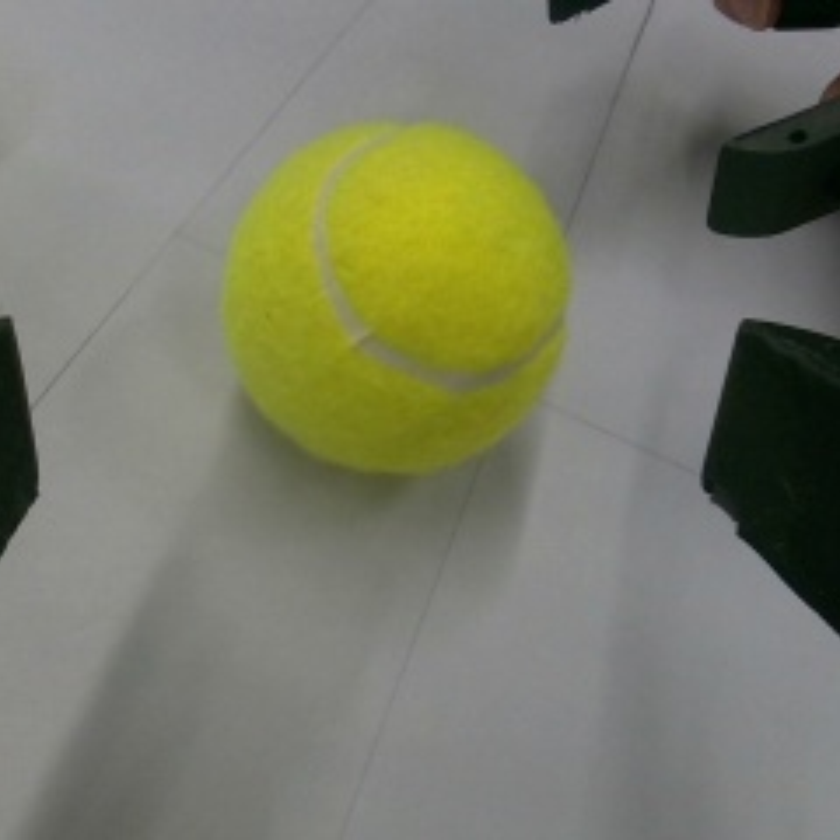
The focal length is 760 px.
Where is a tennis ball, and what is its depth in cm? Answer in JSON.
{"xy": [397, 274], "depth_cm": 11.9}
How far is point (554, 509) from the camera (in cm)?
17.1
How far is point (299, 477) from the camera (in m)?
0.164
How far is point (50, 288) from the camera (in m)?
0.179
